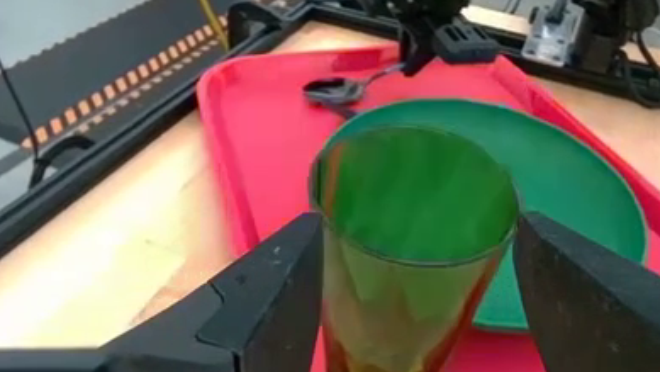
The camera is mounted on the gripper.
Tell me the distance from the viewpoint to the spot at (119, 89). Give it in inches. 84.3
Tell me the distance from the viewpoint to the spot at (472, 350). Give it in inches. 13.9
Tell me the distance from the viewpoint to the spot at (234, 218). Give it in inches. 16.3
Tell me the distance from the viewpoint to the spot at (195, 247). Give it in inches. 16.3
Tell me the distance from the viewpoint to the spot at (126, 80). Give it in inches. 86.1
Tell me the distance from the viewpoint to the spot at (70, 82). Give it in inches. 85.0
